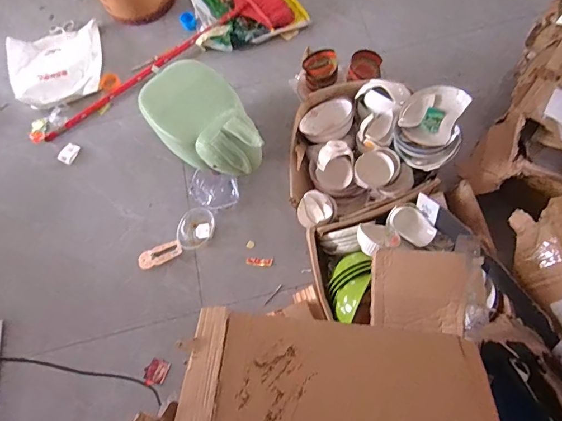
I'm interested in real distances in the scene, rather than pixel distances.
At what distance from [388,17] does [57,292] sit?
165.4 cm

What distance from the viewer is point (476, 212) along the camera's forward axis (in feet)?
3.270

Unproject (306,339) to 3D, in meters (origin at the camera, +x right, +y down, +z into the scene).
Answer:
(0.043, 0.211, 0.620)

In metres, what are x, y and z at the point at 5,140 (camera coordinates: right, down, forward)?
(-1.096, -0.281, 1.625)

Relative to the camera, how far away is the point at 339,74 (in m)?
1.407

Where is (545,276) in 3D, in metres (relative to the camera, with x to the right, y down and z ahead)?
(0.542, 0.135, 0.732)

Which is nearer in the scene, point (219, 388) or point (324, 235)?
point (219, 388)

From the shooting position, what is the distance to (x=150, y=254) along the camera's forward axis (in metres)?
1.295

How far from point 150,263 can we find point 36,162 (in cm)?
68.7

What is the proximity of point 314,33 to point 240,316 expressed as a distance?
4.291 feet

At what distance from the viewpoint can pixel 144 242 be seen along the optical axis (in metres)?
1.330

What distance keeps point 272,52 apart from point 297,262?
2.868 ft

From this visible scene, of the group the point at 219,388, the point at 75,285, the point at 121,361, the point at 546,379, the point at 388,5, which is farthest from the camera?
the point at 388,5

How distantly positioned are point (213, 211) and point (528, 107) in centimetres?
101.3

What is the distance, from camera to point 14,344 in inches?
51.70

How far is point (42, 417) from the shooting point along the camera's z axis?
1.183 metres

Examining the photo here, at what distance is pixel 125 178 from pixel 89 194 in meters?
0.136

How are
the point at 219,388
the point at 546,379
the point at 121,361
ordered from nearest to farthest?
the point at 219,388 < the point at 546,379 < the point at 121,361

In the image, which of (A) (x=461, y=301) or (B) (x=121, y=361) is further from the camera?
(B) (x=121, y=361)

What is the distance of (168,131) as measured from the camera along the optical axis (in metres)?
1.211

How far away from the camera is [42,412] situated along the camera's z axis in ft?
3.897

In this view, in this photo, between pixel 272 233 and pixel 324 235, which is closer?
pixel 324 235

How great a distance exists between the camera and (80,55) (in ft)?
5.389
